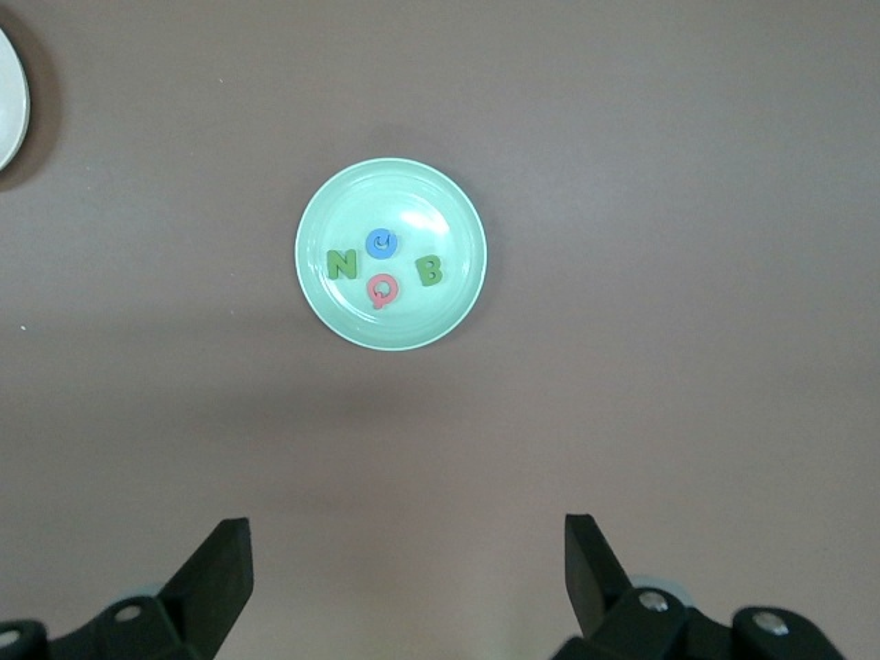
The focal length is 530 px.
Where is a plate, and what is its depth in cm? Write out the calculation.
Location: (389, 248)
Edges: (294, 254), (486, 254)
Span in pixels = 486 − 294 = 192 px
Real span ≈ 19.8 cm
Depth = focal length × real span ÷ span in pixels = 530 × 19.8 ÷ 192 = 54.7 cm
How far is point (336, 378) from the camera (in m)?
0.60
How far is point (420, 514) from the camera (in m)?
0.62
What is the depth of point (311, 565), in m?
0.64
